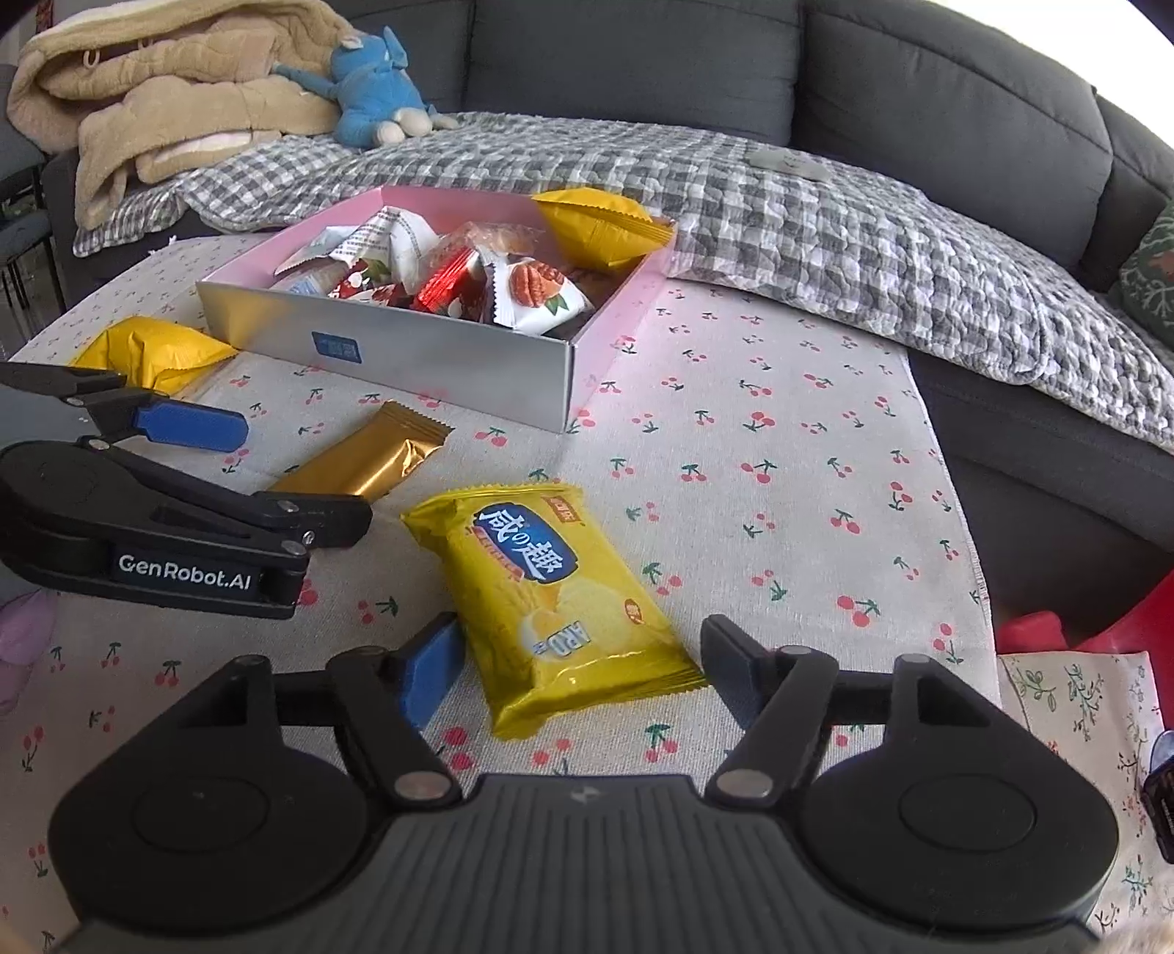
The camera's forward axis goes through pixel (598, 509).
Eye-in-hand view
Prompt: Estimate the offset from the camera to the yellow packet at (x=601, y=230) in centimeters, expressed along x right, y down, z forward.
Response: (1.0, -14.1, 26.3)

